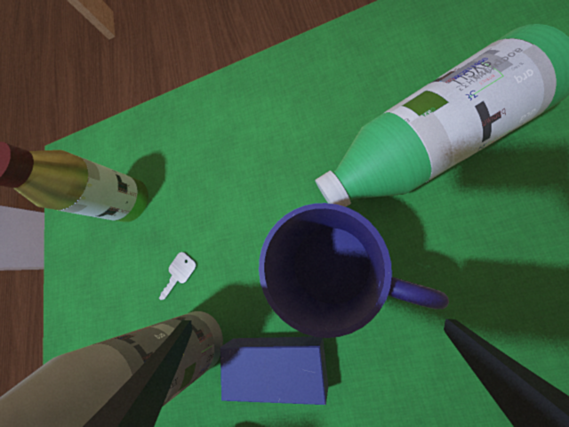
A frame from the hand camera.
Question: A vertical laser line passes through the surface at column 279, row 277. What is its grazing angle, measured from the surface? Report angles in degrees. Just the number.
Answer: 0

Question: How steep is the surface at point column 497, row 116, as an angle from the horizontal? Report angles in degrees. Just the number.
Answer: 44

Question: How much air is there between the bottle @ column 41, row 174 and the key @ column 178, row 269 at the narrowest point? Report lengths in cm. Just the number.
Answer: 6.8

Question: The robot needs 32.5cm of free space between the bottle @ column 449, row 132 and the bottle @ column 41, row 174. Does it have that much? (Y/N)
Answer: N

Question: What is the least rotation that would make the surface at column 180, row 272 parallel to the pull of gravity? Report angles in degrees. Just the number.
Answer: 90

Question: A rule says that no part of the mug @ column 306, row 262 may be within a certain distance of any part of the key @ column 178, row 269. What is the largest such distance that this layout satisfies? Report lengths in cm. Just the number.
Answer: 9.5

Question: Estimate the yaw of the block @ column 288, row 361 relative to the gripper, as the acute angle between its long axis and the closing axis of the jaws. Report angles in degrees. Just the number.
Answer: 5

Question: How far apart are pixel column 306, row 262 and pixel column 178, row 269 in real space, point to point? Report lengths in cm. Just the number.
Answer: 12.7

